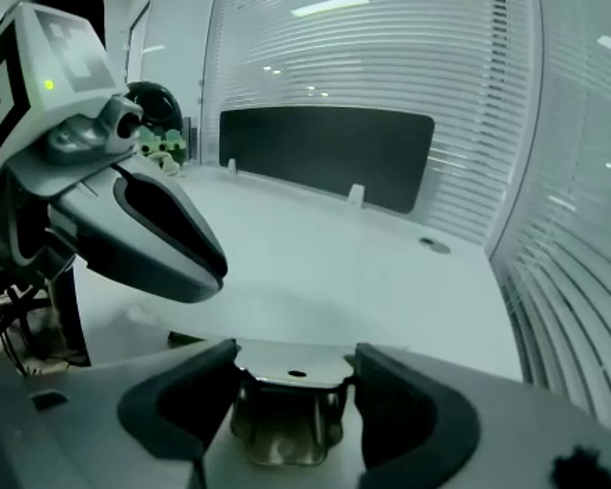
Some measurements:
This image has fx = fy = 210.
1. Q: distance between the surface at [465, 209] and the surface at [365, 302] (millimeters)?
around 425 millimeters
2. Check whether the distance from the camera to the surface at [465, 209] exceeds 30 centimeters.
yes
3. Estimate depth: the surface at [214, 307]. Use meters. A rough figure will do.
around 0.20 meters
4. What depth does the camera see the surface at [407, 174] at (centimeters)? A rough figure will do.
around 46 centimeters
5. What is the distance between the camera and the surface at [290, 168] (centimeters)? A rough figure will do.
around 64 centimeters
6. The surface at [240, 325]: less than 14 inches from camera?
yes
